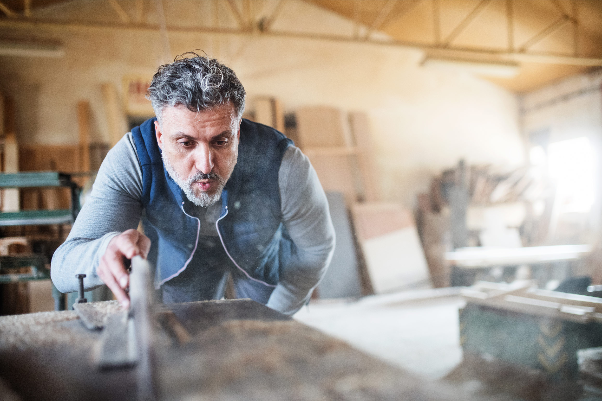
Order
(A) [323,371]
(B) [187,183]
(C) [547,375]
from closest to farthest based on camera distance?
(A) [323,371] → (B) [187,183] → (C) [547,375]

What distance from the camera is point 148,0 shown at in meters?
2.90

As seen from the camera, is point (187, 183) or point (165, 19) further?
point (165, 19)

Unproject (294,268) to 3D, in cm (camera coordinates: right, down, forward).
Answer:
(-2, 19, 100)

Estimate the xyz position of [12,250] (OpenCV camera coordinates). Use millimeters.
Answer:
(-1656, 288, 2117)

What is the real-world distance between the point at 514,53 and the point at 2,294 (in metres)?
4.41

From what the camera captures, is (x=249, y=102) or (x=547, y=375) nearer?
(x=547, y=375)

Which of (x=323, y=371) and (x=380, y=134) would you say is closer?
(x=323, y=371)

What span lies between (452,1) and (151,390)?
3814mm

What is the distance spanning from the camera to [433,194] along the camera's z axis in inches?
162

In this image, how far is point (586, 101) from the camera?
3.94 m

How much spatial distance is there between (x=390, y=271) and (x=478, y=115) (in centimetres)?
202

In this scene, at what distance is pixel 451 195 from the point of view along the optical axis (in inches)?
154

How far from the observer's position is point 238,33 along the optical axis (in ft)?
9.53

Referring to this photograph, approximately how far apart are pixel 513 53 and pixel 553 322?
2.55 meters

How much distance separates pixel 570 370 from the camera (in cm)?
171

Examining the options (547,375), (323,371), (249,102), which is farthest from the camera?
(249,102)

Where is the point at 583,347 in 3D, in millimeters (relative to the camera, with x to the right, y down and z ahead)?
(1307, 683, 1705)

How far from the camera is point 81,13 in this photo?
3041 mm

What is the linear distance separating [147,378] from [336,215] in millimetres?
3012

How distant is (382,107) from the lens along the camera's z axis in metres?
4.06

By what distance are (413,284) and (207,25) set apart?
119 inches

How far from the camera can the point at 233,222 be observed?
91 centimetres
